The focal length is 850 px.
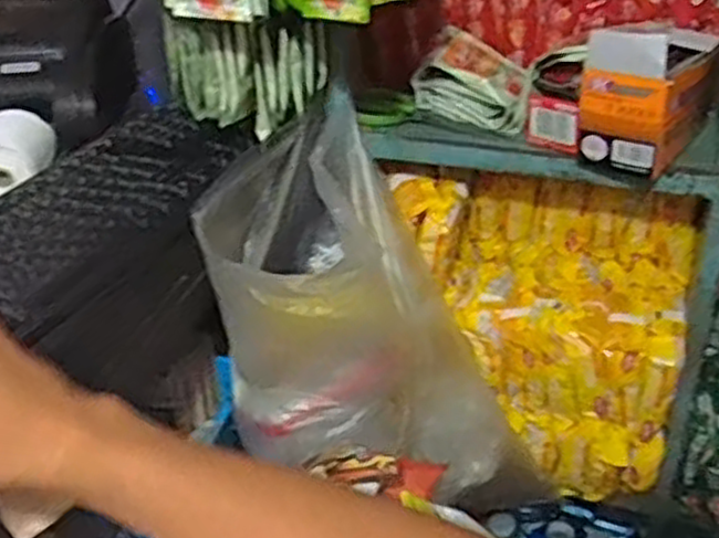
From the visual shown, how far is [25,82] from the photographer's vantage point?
0.697 meters

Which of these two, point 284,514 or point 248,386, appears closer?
point 284,514

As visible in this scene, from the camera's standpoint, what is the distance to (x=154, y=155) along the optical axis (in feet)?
2.205

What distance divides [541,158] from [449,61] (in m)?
0.120

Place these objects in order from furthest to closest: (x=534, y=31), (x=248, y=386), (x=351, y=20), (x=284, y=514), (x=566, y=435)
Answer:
1. (x=566, y=435)
2. (x=534, y=31)
3. (x=248, y=386)
4. (x=351, y=20)
5. (x=284, y=514)

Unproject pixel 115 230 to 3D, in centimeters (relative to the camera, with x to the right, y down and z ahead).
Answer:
(-17.0, -2.7, 58.4)

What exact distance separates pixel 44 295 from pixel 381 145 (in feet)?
1.137

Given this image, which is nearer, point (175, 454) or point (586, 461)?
point (175, 454)

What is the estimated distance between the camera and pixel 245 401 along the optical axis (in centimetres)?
67.8

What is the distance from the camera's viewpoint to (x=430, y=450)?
0.775 m

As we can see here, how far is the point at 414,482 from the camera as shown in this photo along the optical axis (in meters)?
0.577

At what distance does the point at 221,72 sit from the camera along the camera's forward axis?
63.8cm

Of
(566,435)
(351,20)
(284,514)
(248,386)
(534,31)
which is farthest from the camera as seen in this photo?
(566,435)

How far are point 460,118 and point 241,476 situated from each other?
474 mm

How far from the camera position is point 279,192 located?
2.370ft

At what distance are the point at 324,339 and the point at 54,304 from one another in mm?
183

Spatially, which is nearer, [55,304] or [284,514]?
[284,514]

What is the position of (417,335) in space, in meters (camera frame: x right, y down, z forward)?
(0.052, 0.059, 0.759)

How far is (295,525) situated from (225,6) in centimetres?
34.5

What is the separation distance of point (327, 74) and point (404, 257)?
0.592 feet

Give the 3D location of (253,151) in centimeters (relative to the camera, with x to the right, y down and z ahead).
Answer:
(-8.6, -9.6, 68.4)

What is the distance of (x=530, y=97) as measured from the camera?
721 mm

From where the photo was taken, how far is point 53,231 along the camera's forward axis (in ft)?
1.921
